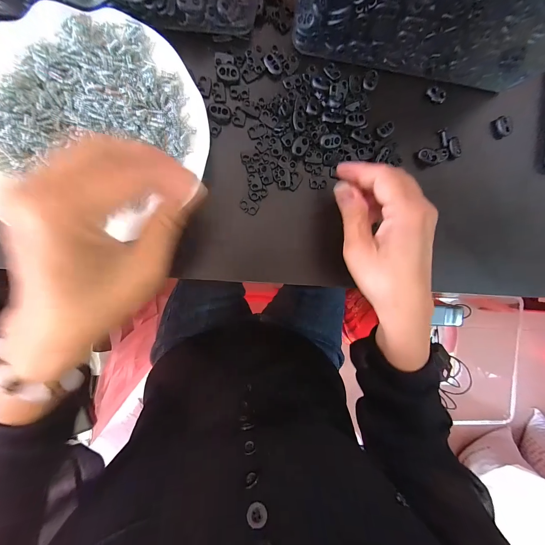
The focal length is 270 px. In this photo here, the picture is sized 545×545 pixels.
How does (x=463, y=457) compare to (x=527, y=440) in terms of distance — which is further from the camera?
(x=527, y=440)

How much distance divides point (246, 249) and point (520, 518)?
4.233ft

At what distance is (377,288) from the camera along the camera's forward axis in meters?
0.210

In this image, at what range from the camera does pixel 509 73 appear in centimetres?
26.9

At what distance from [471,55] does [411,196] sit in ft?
0.564

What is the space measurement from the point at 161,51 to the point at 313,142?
150mm

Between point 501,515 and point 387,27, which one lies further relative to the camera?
point 501,515

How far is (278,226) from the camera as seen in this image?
368 millimetres

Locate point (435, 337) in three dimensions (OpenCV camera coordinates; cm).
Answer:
(45.2, 17.9, 73.9)

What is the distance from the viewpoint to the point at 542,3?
19.0 centimetres

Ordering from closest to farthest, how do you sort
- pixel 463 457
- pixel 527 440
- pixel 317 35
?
pixel 317 35, pixel 463 457, pixel 527 440

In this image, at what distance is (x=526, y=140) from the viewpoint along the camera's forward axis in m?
0.325

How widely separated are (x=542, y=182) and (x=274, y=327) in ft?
1.347

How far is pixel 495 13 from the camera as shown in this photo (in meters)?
0.199

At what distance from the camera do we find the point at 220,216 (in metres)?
0.351

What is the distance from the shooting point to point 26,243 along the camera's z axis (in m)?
0.122

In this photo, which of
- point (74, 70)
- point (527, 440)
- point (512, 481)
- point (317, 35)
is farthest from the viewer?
point (527, 440)

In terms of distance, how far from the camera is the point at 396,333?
23.0cm

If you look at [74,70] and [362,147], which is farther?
[362,147]

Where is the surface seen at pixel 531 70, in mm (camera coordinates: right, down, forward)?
(254, -198, 261)

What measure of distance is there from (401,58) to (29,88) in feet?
1.051

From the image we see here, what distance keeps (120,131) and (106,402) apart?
59.4cm

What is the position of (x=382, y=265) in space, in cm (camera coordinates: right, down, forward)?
(8.4, -0.5, 20.3)
